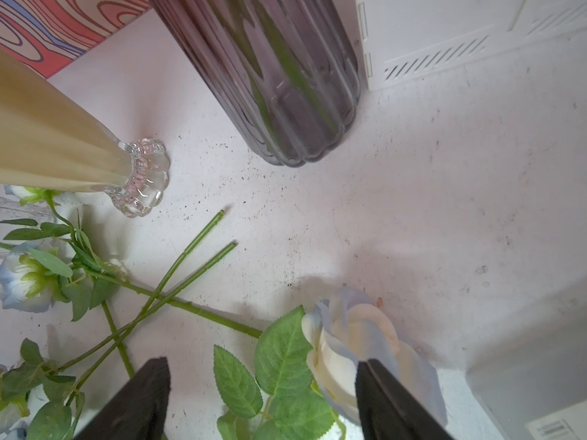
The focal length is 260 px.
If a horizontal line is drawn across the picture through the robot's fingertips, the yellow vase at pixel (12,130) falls above it.
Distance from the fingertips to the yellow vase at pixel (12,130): 234 millimeters.
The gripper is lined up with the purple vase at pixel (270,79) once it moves 0 millimeters to the right and 93 millimeters up.
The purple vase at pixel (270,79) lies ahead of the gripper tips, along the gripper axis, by 110 millimeters.
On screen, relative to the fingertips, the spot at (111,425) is lower.
